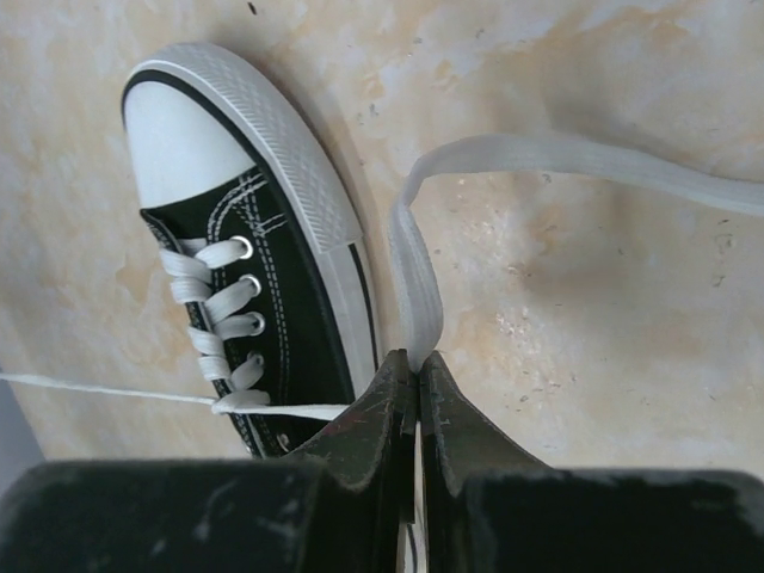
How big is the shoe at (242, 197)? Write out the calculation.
Physical size: about 14.1 cm
Endpoints: (183, 45), (321, 402)
Apparent size = sqrt((321 - 183)^2 + (402 - 45)^2) = 383 px
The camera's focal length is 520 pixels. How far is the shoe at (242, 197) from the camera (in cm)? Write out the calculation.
Depth = focal length * physical size / apparent size = 520 * 14.1 / 383 = 19.1 cm
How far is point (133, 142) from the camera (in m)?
0.199
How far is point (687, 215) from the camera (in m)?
0.138
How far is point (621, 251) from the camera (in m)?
0.150
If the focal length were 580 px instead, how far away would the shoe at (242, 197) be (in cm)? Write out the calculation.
Depth = focal length * physical size / apparent size = 580 * 14.1 / 383 = 21.4 cm
